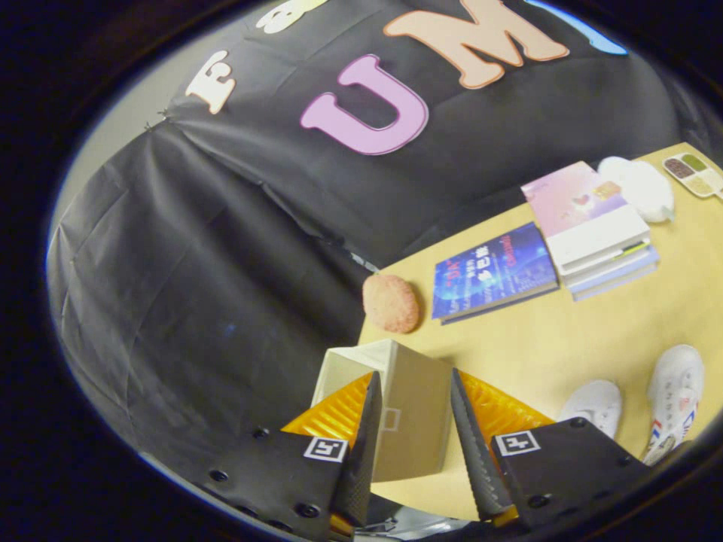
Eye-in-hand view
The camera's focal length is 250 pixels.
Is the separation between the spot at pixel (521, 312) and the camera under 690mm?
yep
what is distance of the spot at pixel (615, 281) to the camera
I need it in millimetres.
The camera is 215mm from the spot at pixel (615, 281).
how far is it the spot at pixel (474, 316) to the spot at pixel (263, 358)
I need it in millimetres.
Looks like 635mm.
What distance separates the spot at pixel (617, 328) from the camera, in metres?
Around 0.188m.
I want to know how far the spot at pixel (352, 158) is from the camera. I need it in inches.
Somewhere near 25.9in.
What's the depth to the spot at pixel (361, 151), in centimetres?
The camera is 62.7cm from the spot at pixel (361, 151).
